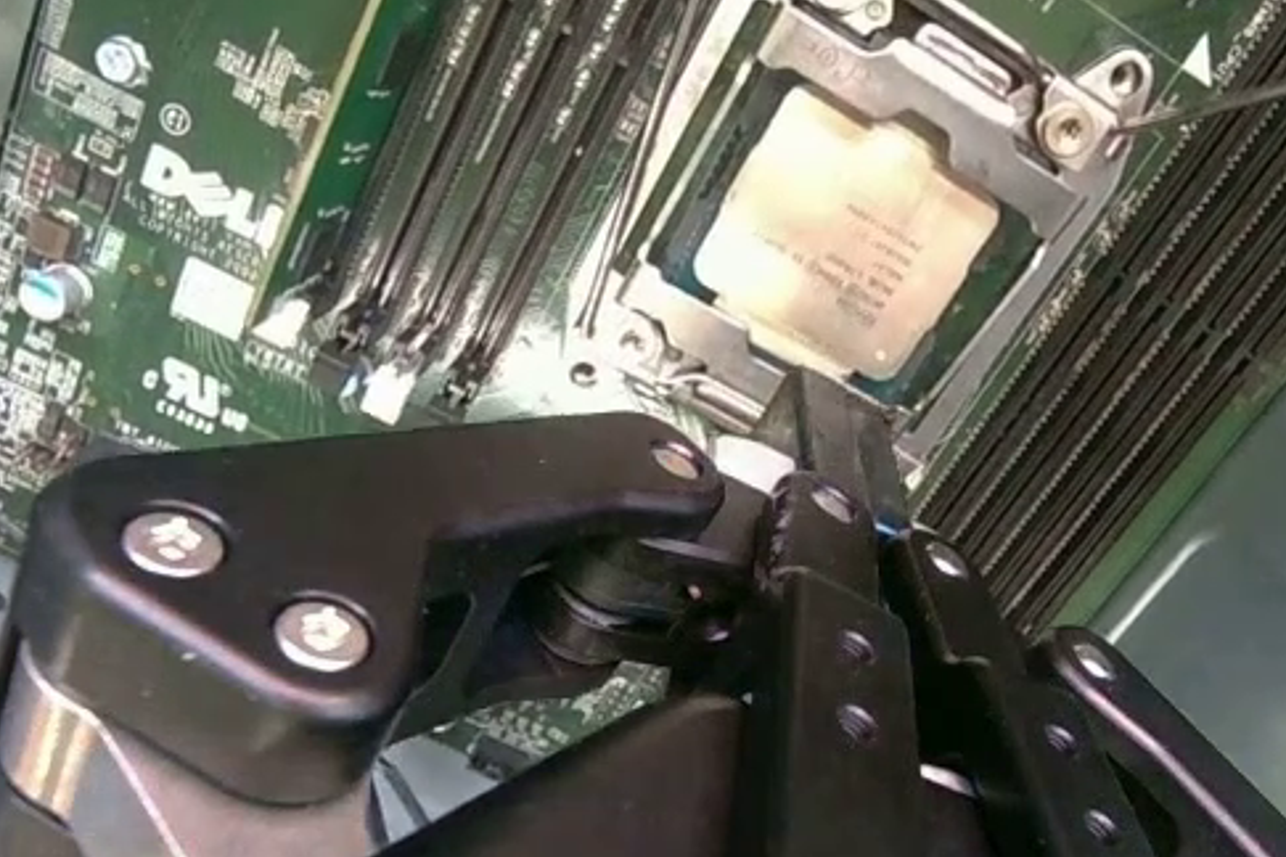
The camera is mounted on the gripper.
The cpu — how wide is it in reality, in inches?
1.7
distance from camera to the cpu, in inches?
7.2
